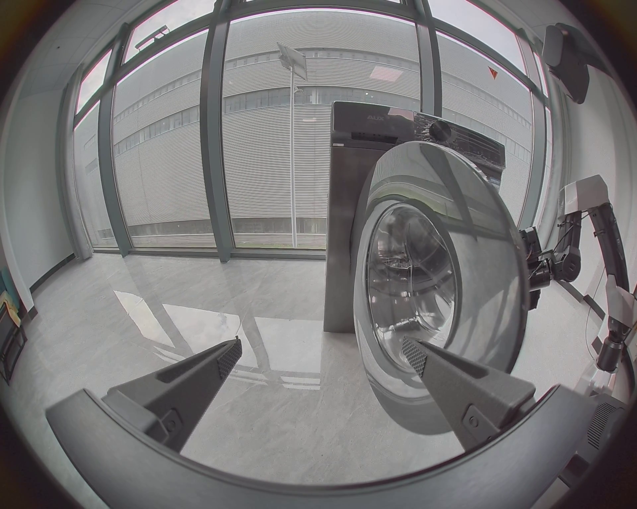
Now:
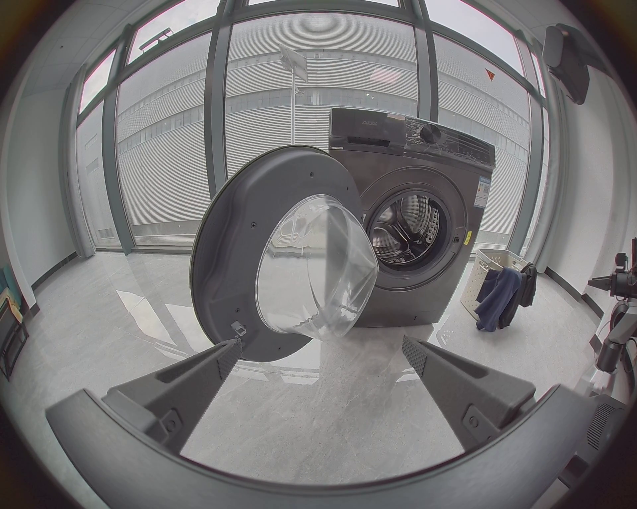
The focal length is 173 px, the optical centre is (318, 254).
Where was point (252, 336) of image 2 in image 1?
moved
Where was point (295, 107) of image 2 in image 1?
[294, 106]
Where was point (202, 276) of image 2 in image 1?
moved
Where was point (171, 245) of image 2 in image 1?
[168, 247]
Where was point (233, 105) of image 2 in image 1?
[231, 105]
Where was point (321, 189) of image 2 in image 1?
moved
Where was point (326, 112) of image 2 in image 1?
[326, 111]
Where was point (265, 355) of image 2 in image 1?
moved
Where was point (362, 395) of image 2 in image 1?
[365, 405]
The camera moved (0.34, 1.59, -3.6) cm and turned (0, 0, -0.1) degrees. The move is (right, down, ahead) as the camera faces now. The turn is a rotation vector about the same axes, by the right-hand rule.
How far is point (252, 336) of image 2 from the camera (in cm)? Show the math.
Same point in image 1: it moved, so can't triangulate
Depth ≈ 25.8 cm
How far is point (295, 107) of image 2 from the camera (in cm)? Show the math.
Same point in image 1: (294, 106)
Lens distortion: too large to triangulate
Depth ≈ 93.6 cm
